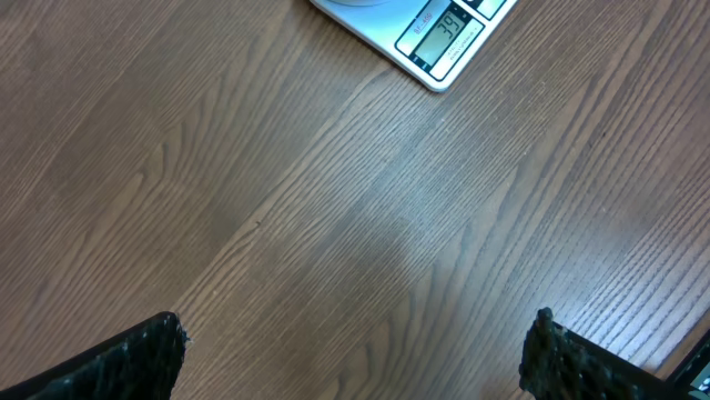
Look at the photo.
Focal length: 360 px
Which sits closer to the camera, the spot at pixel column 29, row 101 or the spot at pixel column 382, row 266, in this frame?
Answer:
The spot at pixel column 382, row 266
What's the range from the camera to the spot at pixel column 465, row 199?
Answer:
33.1 centimeters
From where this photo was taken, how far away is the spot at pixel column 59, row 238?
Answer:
37.4 centimeters
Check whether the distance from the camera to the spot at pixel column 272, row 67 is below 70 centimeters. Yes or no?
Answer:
Yes
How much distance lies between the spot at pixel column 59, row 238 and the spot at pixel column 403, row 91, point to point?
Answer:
38.6 centimeters
